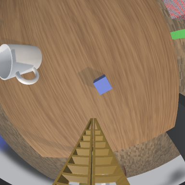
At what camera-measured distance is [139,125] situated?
0.260 meters

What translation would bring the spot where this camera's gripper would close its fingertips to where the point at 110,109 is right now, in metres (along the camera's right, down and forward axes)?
(0.048, 0.014, 0.140)

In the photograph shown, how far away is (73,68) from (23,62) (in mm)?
116

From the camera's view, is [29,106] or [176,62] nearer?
[176,62]

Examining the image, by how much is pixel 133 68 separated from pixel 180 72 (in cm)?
160.5

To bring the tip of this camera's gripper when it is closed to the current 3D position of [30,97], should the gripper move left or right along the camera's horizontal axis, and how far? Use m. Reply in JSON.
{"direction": "left", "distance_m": 0.200}

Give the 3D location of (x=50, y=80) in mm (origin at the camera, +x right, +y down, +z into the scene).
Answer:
(-109, -32, 223)

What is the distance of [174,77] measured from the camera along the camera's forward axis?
19.6 cm

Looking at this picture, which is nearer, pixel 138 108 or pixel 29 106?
pixel 138 108

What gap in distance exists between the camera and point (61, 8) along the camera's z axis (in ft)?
0.502

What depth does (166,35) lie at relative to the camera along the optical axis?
0.157m

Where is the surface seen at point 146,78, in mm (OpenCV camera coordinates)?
(138, -36, 206)

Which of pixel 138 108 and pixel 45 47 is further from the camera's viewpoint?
pixel 138 108

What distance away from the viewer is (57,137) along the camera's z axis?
0.985ft

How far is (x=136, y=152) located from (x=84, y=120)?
7.356 feet

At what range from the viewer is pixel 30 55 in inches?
6.13

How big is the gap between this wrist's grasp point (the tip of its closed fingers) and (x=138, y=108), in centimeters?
18.9

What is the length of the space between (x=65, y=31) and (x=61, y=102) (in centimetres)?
18.5

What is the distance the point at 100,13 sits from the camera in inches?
6.18

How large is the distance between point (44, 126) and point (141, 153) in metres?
2.439

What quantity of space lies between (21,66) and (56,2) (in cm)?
19.1

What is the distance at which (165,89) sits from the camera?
212 mm

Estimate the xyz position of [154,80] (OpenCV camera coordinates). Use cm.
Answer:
(16.5, -3.3, 20.6)

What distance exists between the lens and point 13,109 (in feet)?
0.903
